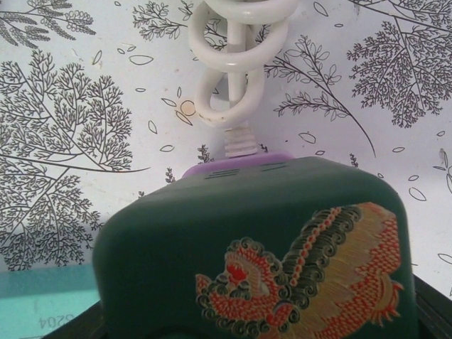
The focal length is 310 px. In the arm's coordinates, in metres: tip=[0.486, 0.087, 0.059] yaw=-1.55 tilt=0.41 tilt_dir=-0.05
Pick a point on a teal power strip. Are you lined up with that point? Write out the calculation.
Teal power strip: pixel (21, 303)
Where the gripper would land: (273, 237)
Error right in the image ≈ -0.100 m
Error up in the image ≈ -0.018 m
Image right, in the arm's axes = (cos(yaw), sin(yaw)) = (cos(-1.55), sin(-1.55)) = (0.021, -1.000)
Image up, in the arm's axes = (-sin(yaw), cos(yaw)) = (1.000, 0.021)
Move = error right × image right + error up × image up = -0.100 × (0.021, -1.000) + (-0.018) × (1.000, 0.021) = (-0.020, 0.100) m
Target = tip + move = (0.486, 0.087) + (-0.020, 0.100) = (0.466, 0.187) m
Distance to move = √((-0.020)² + 0.100²) = 0.102 m
Lined up (within 0.02 m)? 0.102 ≥ 0.02, so no
